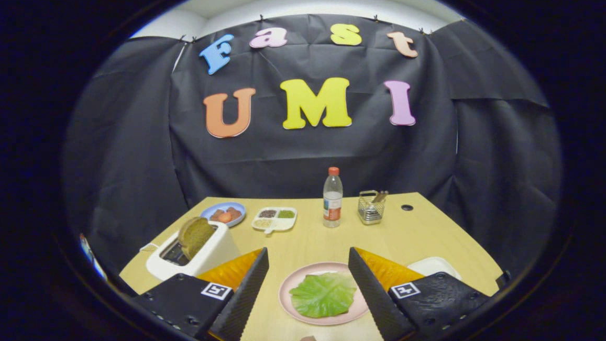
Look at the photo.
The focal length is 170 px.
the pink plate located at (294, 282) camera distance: 295 millimeters
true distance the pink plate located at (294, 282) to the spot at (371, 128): 839 millimeters
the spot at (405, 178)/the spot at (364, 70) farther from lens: the spot at (405, 178)
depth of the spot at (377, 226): 522 millimeters
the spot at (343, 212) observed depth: 645 millimeters
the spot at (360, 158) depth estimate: 859 millimeters
